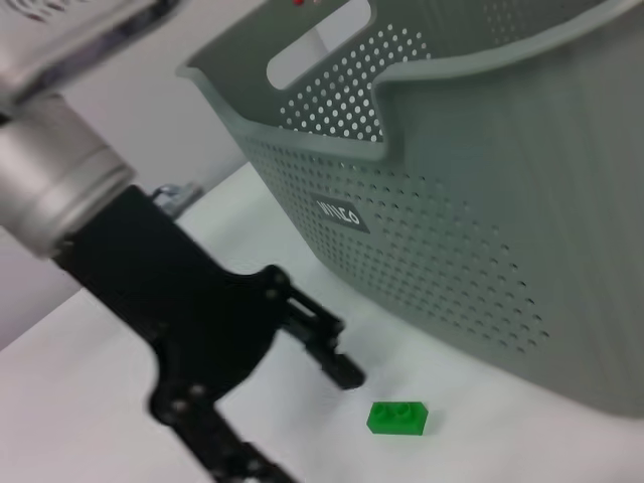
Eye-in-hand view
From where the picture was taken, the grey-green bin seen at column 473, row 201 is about 23 centimetres away.
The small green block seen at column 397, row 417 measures 2 centimetres across.
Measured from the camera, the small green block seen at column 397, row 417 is 34 centimetres away.
